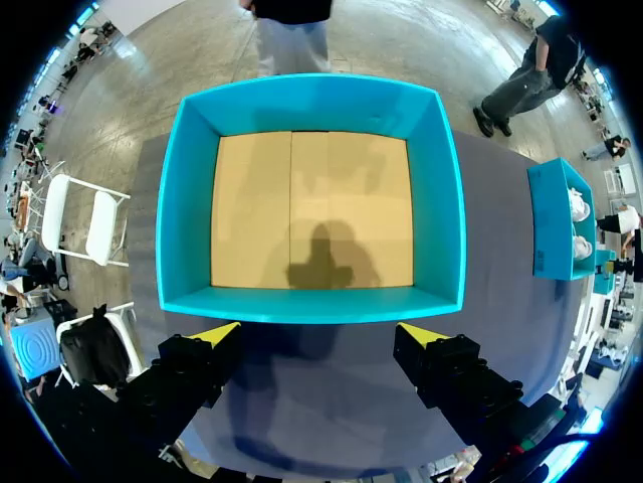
Q: Find the distance between pixel 342,383 and the camera. I need it in centimetres.
A: Close to 34.4 cm.
Q: Kindly provide the distance between pixel 302,166 and pixel 378,104. I need it in centimetres.
A: 16.2 cm
Q: From this vantage point, how far off is pixel 428,193? I need it in centimetres.
A: Pixel 428,193 sits about 28.3 cm away.
Q: Can you estimate how far pixel 349,311 is from pixel 374,267? I need it in centimetres.
A: They're about 13.7 cm apart.
Q: I'd like to know the distance between pixel 342,383 and pixel 431,81. I need it in centimetres.
A: roughly 188.1 cm
Q: I'd like the distance from the camera to pixel 374,267. I need it in centimetres.
A: 34.0 cm.
Q: Depth estimate for pixel 431,81, please. I need it in centimetres.
A: Around 108.5 cm.
Q: Tell me the distance from the camera to pixel 349,311. I need it in centimetres.
A: Its depth is about 22.1 cm.
